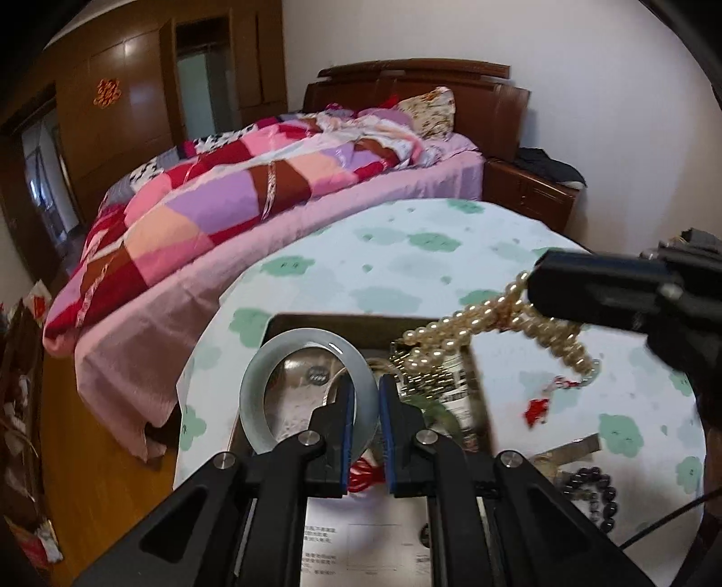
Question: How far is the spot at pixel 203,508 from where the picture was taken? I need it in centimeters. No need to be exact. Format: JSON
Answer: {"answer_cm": 5}

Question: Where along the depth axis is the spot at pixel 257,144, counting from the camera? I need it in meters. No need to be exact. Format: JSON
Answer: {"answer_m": 0.91}

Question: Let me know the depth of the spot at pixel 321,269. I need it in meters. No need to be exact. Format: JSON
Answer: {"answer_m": 0.31}

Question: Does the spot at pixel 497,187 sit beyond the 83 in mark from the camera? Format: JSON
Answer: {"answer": false}

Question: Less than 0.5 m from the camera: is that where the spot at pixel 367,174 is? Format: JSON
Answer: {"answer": false}

